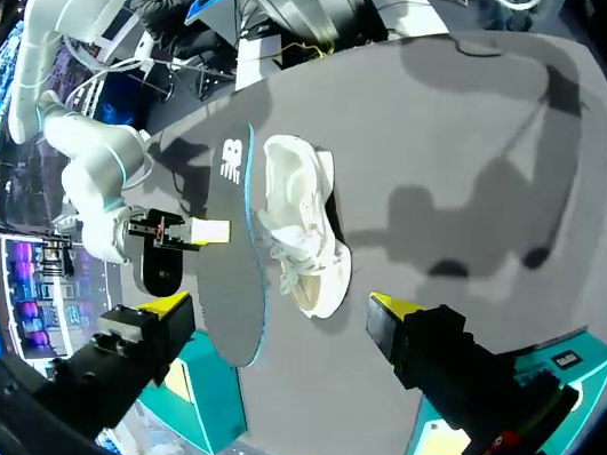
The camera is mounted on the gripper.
Q: Range to point x=180, y=394 in cm? Leave out the unit.
A: 58.0
Q: In this photo, does point x=279, y=176 lie less than 80 cm from the point the shot was taken from? Reply YES or NO.
A: YES
Q: Is point x=220, y=238 farther from the camera than point x=293, y=366, or is it the other way around?
A: point x=293, y=366
Q: Ranking point x=310, y=94 and point x=417, y=102 by distance from the camera, which comes out farther?
A: point x=310, y=94
